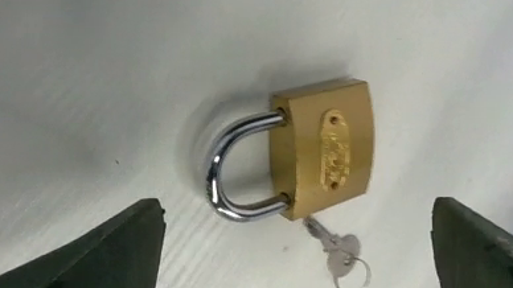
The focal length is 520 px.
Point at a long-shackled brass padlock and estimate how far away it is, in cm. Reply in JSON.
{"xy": [317, 124], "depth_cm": 18.6}
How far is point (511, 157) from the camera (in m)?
0.32
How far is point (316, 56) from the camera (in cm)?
19.8
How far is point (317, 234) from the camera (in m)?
0.23
